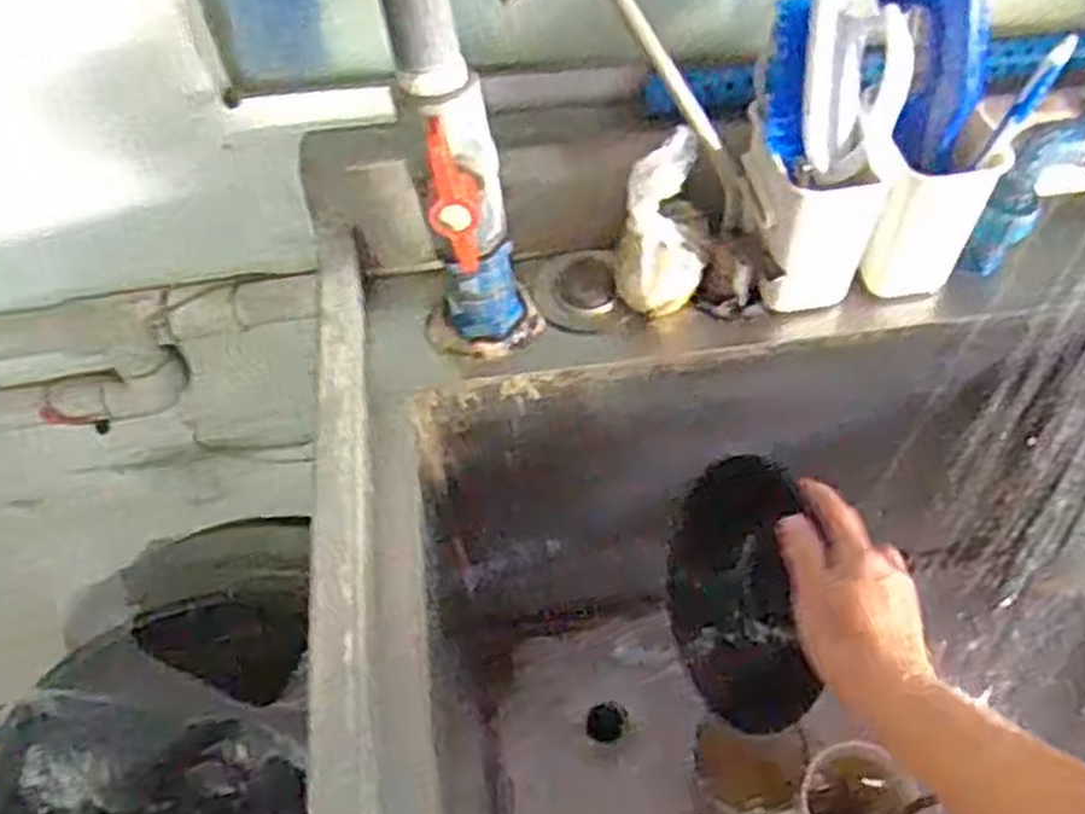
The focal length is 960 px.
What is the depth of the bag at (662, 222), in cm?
57.3
